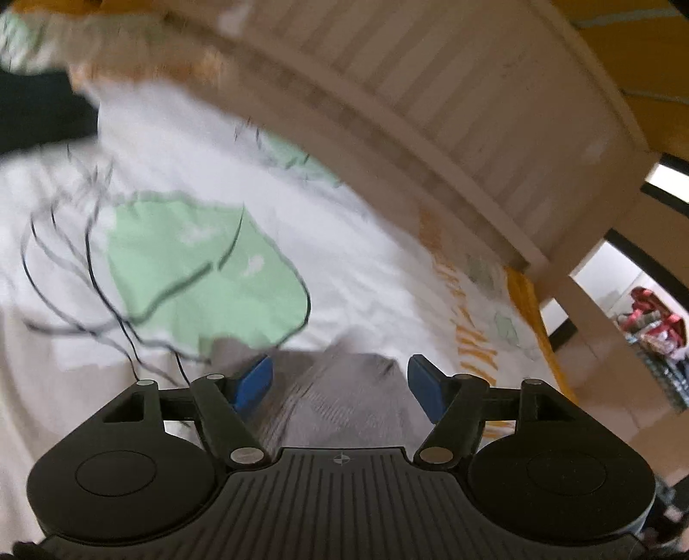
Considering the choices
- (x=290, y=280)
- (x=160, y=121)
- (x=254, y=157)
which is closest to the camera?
(x=290, y=280)

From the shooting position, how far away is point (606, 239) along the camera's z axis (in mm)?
861

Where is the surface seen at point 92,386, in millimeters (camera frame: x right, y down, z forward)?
(-137, 55, 131)

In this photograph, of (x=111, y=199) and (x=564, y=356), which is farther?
(x=564, y=356)

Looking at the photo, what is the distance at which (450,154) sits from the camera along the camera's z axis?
0.946m

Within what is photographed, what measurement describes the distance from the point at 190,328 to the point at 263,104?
790mm

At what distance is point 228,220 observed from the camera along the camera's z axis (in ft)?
1.174

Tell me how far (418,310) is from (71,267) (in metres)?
0.448

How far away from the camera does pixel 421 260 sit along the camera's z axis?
2.105ft

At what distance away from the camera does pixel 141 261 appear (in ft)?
0.715

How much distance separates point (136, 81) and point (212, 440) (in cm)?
67.8

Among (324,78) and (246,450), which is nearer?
(246,450)

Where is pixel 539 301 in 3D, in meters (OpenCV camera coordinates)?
(0.748, 0.052, 1.032)

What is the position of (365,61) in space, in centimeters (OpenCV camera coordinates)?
(7.9, -70.2, 80.6)

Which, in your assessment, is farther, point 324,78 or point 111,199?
point 324,78

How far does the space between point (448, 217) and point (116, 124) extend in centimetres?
95.3

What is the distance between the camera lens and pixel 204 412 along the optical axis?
0.249 ft

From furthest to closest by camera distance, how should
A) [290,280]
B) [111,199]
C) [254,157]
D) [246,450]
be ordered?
[254,157], [290,280], [111,199], [246,450]

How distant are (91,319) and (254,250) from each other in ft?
0.684

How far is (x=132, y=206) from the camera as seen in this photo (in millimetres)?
257

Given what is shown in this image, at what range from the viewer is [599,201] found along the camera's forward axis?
0.935 meters

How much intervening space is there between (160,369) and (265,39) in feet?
3.236

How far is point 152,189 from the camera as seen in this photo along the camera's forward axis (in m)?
0.297
